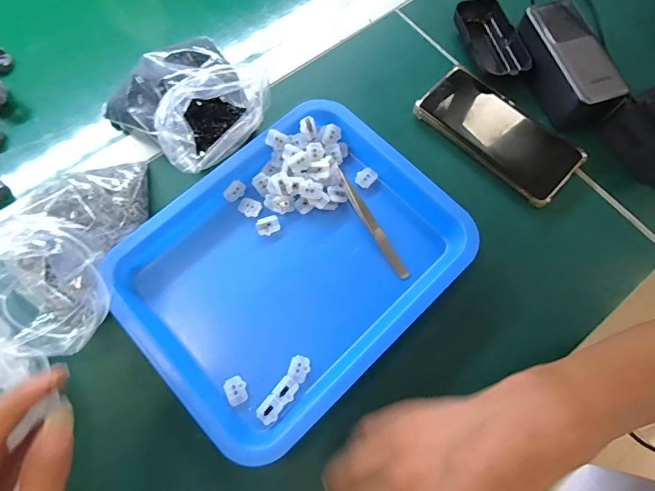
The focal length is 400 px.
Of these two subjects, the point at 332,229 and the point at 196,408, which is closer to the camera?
the point at 196,408

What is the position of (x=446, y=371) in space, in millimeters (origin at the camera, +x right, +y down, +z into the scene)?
(105, 111, 350)

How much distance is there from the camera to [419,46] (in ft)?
1.515

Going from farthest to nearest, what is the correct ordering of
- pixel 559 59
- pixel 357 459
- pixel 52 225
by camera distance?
pixel 559 59 → pixel 52 225 → pixel 357 459

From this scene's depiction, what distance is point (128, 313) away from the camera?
0.336m

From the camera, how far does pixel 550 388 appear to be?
0.744ft

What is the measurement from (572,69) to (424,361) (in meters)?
0.316

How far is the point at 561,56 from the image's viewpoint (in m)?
0.396

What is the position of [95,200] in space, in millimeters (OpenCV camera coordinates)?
(-207, -40, 356)

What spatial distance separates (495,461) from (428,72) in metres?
0.389

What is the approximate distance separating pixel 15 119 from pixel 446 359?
0.523 meters

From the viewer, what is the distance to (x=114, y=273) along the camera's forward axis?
0.351 m

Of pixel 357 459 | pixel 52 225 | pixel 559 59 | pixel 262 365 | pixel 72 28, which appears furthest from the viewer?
pixel 72 28

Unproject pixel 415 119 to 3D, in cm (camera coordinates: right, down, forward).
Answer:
(9.5, -13.6, 43.0)

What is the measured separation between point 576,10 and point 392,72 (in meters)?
0.193

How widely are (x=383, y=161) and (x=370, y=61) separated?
143mm

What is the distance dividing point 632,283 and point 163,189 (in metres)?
0.472

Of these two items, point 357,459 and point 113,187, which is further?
point 113,187

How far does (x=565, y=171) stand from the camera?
39.9 cm

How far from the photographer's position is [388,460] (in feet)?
0.780

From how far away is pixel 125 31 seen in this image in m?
0.681

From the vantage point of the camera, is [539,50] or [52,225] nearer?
[52,225]

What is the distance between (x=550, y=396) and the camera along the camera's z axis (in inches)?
8.76
